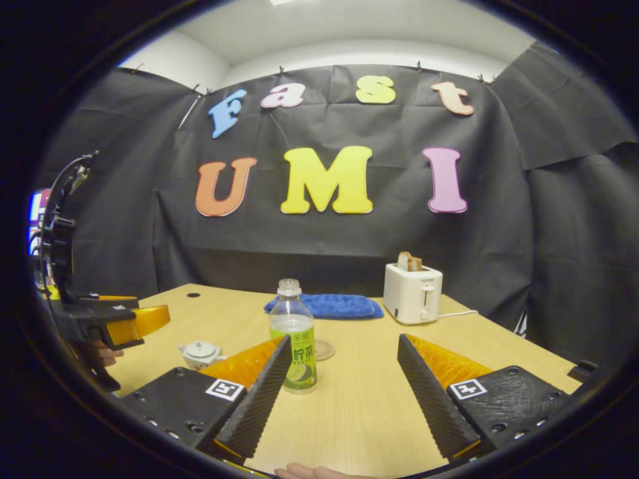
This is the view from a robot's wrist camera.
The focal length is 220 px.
i need the depth for the spot at pixel (236, 136) -> 94.5cm from the camera.
If I'm looking through this camera, how far away is the spot at pixel (225, 285)? -> About 89.7cm.
Depth reading at the spot at pixel (482, 146)? -> About 62.8cm.
